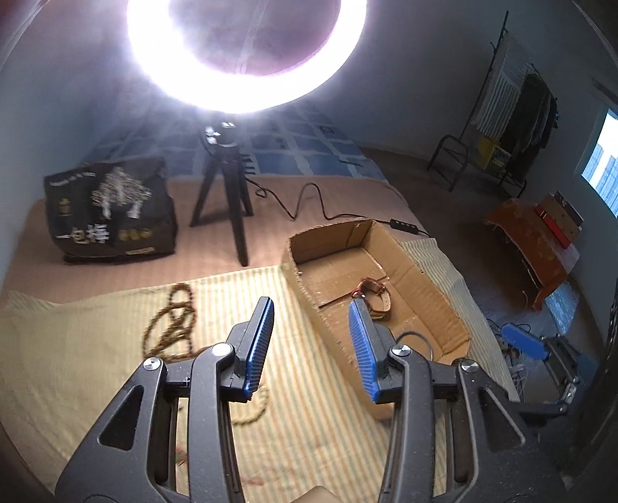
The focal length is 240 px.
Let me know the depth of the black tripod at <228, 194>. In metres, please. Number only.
0.30
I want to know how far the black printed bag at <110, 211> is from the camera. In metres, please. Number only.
0.25
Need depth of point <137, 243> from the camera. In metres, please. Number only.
0.28
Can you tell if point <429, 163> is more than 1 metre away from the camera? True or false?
true
